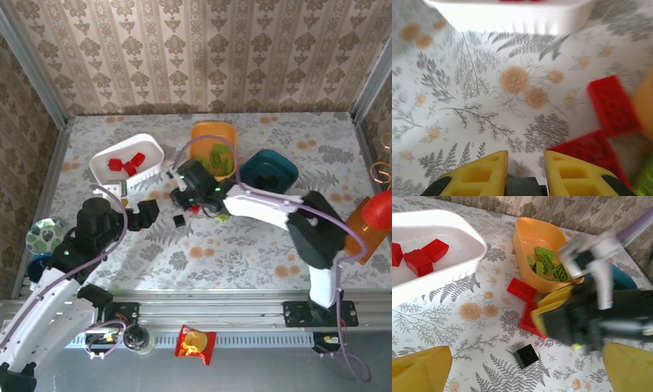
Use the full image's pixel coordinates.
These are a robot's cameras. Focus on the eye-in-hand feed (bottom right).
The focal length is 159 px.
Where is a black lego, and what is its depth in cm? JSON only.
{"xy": [525, 355], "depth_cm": 28.3}
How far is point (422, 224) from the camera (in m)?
0.342
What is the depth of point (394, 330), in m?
0.250
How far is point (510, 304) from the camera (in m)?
0.357
